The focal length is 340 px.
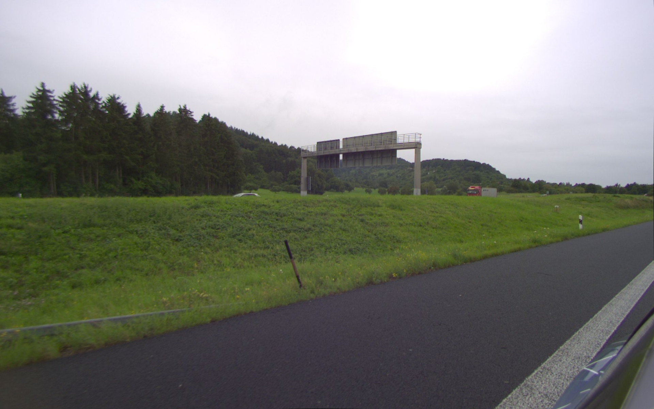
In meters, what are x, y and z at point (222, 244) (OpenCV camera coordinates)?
(-2.69, 1.13, 9.06)

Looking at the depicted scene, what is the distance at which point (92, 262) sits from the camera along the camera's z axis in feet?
22.7

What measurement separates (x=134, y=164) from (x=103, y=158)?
16.9 ft

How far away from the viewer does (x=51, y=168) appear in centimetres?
4352

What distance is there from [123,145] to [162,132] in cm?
1164

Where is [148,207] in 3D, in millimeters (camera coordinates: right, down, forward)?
(-4982, 191, 9654)

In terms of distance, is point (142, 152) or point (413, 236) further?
point (142, 152)

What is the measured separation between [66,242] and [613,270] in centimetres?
1203

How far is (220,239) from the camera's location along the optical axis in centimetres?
935

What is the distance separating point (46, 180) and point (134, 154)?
14.0 meters

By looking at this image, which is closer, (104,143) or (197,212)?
(197,212)

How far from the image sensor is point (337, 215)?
13859mm

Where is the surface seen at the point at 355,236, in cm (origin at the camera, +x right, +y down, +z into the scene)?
(117, 121, 1202)

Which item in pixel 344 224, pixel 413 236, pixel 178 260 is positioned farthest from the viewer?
pixel 413 236

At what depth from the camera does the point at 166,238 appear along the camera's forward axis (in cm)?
871

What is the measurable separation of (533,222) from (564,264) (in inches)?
665

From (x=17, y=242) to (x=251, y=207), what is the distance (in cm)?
711

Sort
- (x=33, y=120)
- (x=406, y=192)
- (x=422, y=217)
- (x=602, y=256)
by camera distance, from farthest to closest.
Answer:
(x=33, y=120), (x=406, y=192), (x=422, y=217), (x=602, y=256)

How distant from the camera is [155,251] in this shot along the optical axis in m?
7.94

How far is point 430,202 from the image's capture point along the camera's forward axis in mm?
22082

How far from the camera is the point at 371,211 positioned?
16268 millimetres

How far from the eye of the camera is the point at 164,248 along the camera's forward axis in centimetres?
814

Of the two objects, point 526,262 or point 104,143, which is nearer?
point 526,262
